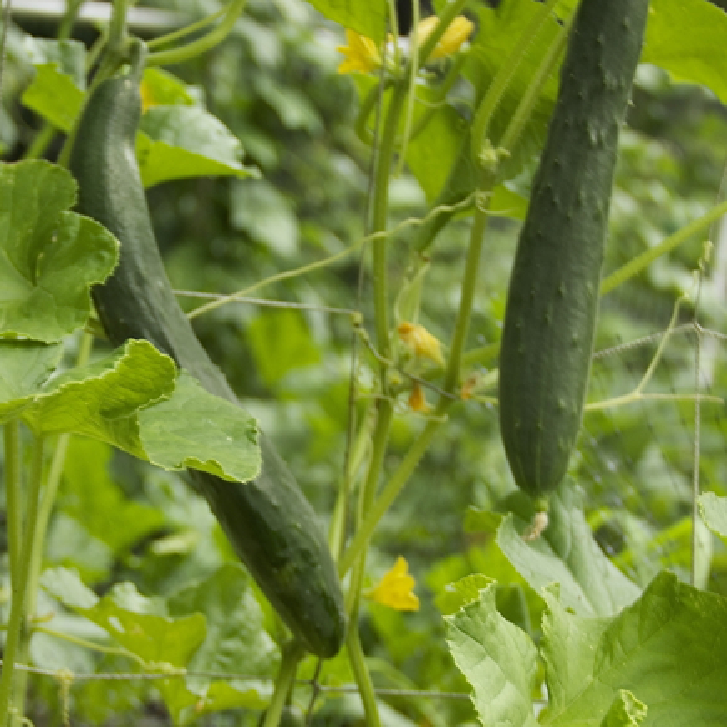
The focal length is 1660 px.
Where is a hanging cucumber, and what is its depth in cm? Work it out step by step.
Location: (156, 318)
Opposite edges: (86, 107), (326, 654)
Span in the image = sqrt((326 - 86)^2 + (654 - 107)^2) = 597 px
Actual span: about 27.5 cm
Distance from the camera = focal length * actual span / span in the image = 1660 * 27.5 / 597 = 76.5 cm
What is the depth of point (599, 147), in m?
0.781
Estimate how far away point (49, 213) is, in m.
0.731
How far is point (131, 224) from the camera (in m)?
0.752
